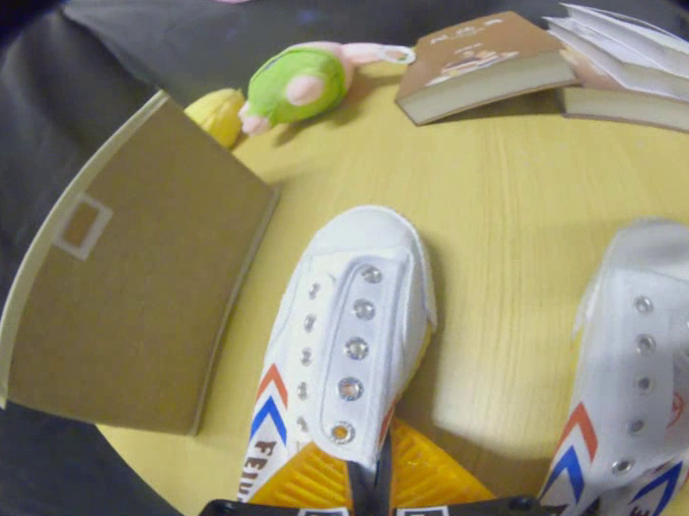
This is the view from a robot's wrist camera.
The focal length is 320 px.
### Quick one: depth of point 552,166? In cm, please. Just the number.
20.2

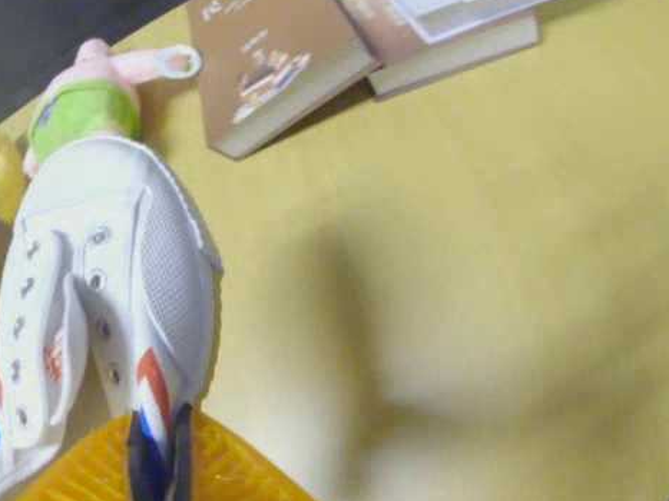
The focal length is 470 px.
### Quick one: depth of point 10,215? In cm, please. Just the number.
50.3

